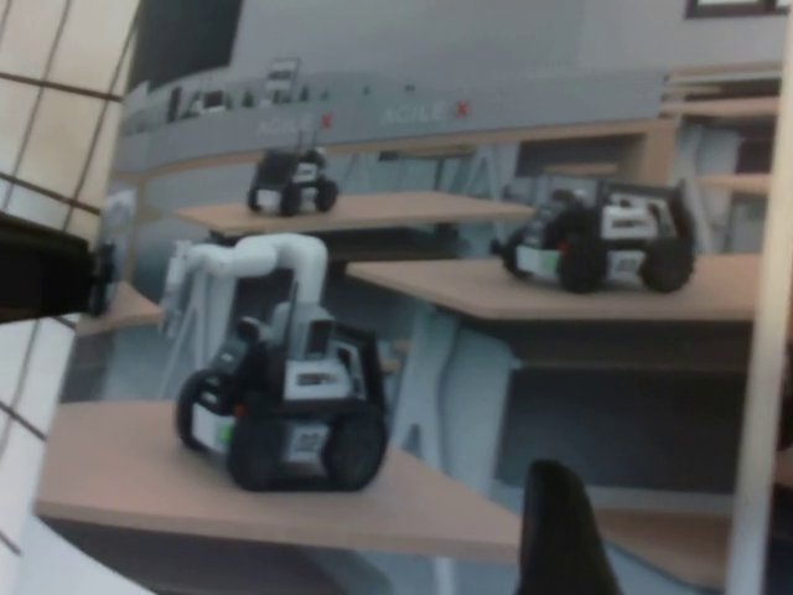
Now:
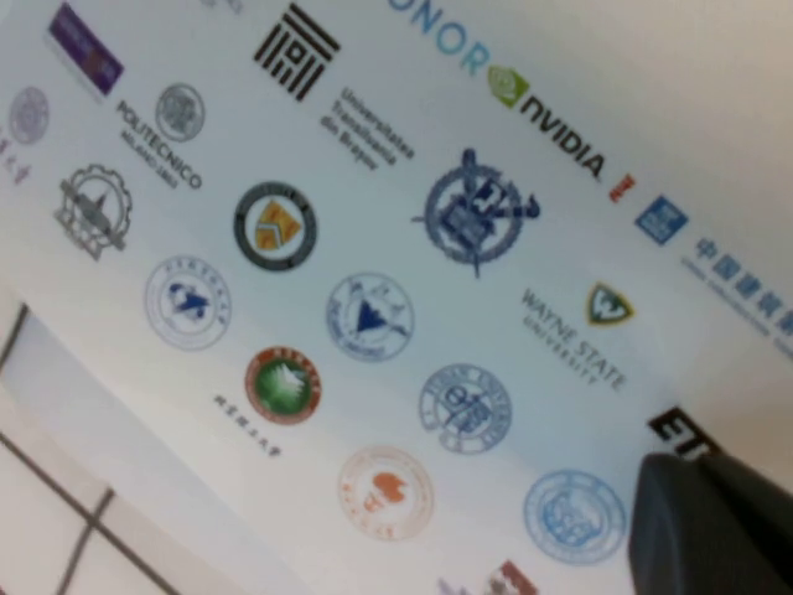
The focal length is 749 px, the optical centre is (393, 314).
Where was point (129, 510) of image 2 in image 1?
out of view
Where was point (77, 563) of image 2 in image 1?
out of view
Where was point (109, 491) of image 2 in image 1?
out of view
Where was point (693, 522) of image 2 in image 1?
on the gripper
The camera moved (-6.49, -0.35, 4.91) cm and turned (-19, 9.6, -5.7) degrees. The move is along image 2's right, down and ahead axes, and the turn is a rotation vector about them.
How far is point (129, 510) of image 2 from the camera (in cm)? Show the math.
In image 1: out of view, so can't triangulate
Depth by eye ≈ 17.2 cm
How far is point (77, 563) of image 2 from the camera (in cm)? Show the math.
In image 1: out of view, so can't triangulate
Depth by eye ≈ 18.2 cm
